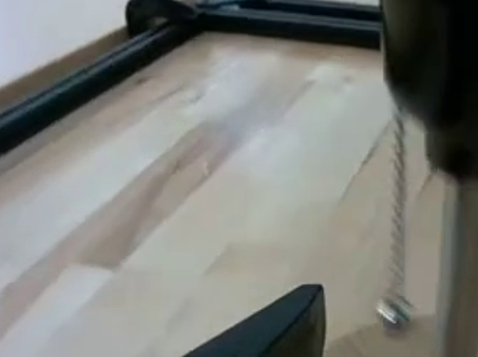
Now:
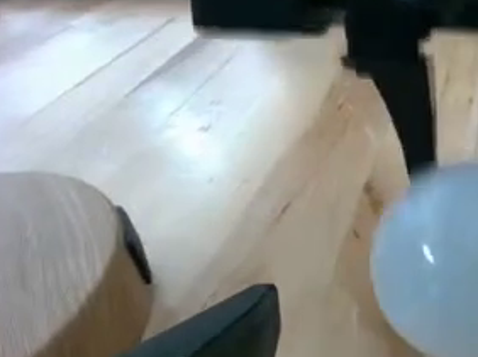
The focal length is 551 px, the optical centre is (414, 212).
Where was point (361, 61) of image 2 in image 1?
moved
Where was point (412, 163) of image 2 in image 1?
moved
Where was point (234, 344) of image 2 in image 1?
on the gripper
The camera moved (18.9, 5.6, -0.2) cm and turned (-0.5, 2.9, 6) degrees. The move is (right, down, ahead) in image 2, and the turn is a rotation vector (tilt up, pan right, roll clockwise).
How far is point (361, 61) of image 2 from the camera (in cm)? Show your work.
Same point in image 1: it moved, so can't triangulate
Depth by eye: about 17.9 cm
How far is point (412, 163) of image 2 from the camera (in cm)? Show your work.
Same point in image 1: it moved, so can't triangulate
Depth by eye: about 20.2 cm
